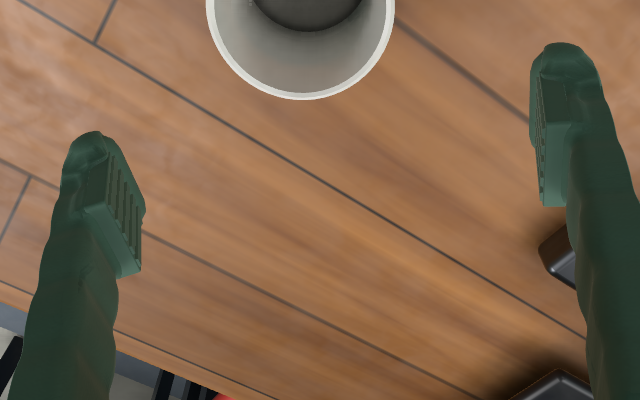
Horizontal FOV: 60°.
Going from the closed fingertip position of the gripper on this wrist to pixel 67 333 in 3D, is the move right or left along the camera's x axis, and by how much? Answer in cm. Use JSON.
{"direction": "left", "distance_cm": 5.1}

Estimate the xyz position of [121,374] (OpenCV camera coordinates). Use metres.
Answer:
(-0.624, 0.549, 1.746)

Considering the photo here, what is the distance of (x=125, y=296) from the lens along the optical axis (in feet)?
1.682

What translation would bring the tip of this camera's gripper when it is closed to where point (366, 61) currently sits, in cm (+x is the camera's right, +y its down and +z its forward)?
(2.2, -4.9, 10.5)

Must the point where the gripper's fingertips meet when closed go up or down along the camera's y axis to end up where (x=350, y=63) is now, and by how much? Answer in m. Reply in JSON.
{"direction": "up", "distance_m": 0.052}

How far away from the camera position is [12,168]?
43.3 centimetres

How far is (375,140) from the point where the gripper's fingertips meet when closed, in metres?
0.242

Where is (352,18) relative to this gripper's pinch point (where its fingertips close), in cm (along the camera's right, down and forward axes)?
(1.9, -9.2, 16.9)

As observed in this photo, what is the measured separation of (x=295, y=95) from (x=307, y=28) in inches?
3.54

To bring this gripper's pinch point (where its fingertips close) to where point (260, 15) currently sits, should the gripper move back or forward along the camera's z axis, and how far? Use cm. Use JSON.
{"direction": "forward", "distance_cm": 17.1}

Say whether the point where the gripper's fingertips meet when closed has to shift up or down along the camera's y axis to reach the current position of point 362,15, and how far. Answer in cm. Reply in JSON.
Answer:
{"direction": "up", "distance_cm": 8.9}

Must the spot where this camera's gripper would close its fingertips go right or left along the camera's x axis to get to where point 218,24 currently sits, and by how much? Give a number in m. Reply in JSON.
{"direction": "left", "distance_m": 0.051}

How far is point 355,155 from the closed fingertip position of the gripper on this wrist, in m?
0.247

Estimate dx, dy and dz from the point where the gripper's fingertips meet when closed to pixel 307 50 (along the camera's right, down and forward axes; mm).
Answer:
(-9, -69, 159)

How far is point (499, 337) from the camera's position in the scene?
21.15 inches

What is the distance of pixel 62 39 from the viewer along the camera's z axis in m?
0.372

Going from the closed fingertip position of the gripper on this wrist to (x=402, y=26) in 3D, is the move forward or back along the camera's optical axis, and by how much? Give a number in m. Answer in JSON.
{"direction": "forward", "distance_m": 0.188}

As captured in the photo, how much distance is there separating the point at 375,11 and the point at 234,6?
0.256 feet

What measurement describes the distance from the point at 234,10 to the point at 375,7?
0.254ft

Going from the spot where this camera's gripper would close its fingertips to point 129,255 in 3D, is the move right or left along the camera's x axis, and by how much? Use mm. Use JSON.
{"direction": "left", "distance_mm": 54}
